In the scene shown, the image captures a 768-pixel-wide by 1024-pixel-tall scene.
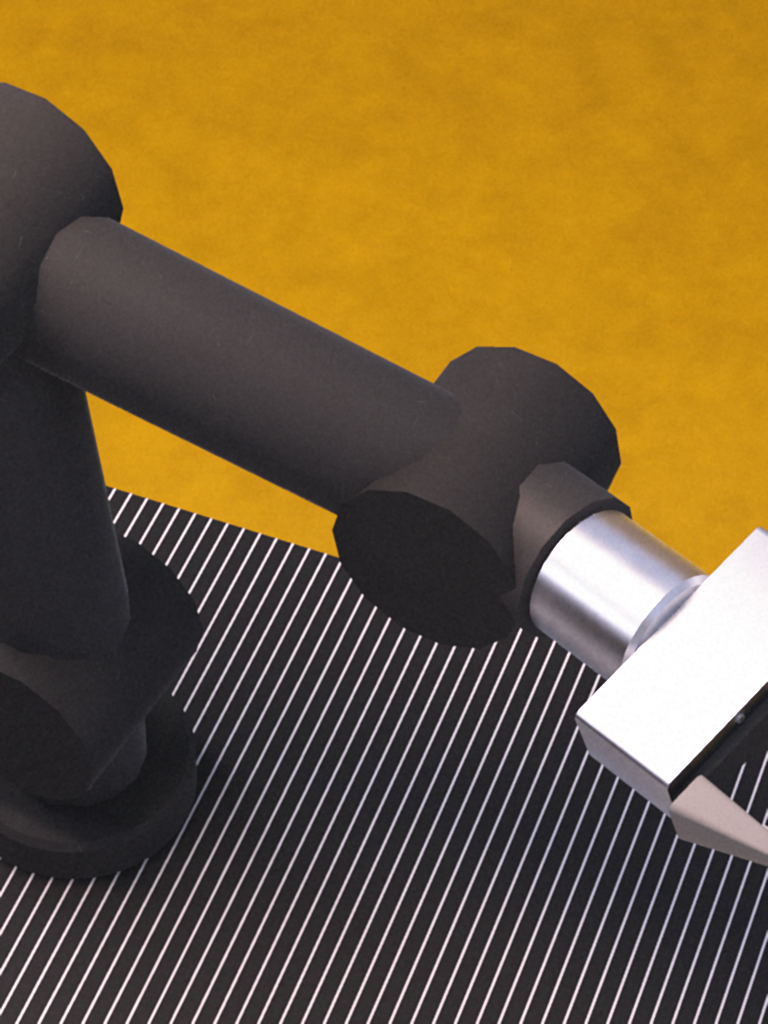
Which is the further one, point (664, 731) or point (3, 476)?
point (3, 476)

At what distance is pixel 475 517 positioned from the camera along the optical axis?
132.5 cm

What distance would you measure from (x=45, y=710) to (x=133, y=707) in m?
0.059

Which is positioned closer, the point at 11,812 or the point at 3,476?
the point at 3,476

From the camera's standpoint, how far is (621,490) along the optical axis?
2891mm

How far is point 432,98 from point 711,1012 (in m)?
1.922

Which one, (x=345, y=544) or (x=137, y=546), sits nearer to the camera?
(x=345, y=544)

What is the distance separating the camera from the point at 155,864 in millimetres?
1596

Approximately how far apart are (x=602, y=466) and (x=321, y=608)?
1.227 feet

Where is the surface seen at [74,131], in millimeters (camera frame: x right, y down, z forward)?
(-148, -182, 1316)

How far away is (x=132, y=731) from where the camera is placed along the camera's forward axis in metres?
1.534

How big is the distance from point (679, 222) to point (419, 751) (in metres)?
1.616

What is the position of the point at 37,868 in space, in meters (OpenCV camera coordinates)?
(-0.199, 0.204, 1.580)

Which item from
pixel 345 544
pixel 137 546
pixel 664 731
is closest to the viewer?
pixel 664 731

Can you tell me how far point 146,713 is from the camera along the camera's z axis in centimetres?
154.3

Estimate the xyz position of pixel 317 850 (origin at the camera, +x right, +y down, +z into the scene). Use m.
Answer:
(-0.039, 0.197, 1.606)

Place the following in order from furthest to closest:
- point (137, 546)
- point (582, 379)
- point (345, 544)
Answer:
point (582, 379) > point (137, 546) > point (345, 544)

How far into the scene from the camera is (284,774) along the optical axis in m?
1.641

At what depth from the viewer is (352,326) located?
9.970ft

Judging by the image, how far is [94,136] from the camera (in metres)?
3.233

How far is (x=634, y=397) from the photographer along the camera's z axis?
9.779 ft

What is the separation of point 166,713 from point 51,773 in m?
0.123

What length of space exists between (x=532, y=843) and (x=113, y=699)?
278 millimetres
